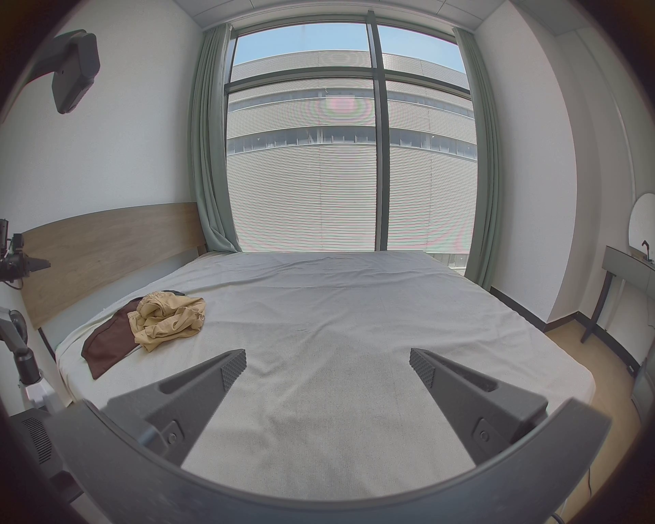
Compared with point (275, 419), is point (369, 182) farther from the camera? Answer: Yes.
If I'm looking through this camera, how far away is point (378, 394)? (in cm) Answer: Somewhere near 30 cm.
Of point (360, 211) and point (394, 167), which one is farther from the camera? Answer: My answer is point (360, 211).
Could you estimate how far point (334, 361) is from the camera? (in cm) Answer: I'd say 40 cm.
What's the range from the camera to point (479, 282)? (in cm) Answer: It's 132 cm away.
